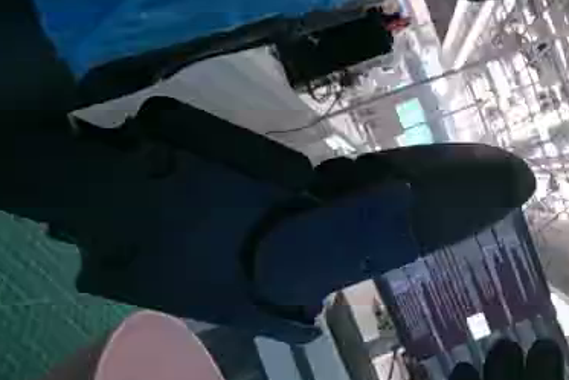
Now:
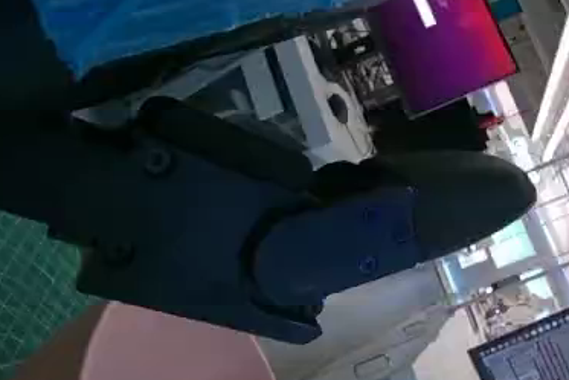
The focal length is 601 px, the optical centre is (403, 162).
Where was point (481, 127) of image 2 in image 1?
[386, 29]
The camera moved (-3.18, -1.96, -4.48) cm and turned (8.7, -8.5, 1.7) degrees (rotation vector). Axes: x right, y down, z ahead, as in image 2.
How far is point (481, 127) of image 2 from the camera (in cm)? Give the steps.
Match in image 1: (386, 29)
Lens distortion: small
With the camera's turn undone = (386, 29) rotated by (-8.7, 8.5, -1.7) degrees = (473, 121)
Disparity in x = 473 - 481 = -8 px, too small to triangulate
Depth by eye ≈ 195.8 cm
